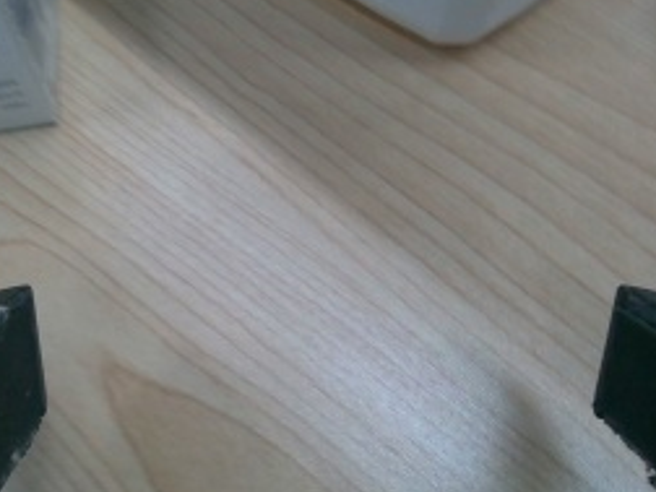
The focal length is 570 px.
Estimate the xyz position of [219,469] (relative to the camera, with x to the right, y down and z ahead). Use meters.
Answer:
(-0.020, 0.042, 0.103)

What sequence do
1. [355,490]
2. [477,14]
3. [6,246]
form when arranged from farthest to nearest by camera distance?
1. [477,14]
2. [6,246]
3. [355,490]

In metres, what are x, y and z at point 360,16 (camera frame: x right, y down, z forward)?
(0.009, -0.066, 0.168)

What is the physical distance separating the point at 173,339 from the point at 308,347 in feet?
0.093

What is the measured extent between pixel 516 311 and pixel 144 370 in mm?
79

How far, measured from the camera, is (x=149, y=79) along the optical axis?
0.152 metres

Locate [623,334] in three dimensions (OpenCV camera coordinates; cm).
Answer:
(4.1, 1.3, 8.3)

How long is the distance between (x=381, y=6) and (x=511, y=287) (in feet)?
0.278

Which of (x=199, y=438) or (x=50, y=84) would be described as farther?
(x=50, y=84)

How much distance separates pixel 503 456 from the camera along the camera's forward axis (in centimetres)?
10.9

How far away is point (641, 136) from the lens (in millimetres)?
150

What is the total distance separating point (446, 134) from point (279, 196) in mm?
46

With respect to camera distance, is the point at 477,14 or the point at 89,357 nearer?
the point at 89,357

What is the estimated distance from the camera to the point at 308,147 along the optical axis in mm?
143

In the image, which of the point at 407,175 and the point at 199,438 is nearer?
the point at 199,438

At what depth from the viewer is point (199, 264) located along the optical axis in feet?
0.408

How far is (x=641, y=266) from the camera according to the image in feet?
0.431

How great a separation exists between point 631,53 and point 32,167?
162 millimetres

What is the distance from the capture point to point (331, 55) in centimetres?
15.9

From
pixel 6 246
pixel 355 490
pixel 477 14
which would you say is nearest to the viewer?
pixel 355 490

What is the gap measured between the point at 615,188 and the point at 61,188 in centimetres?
13.3

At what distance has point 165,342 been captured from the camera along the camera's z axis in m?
0.115

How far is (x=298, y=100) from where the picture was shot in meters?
0.150
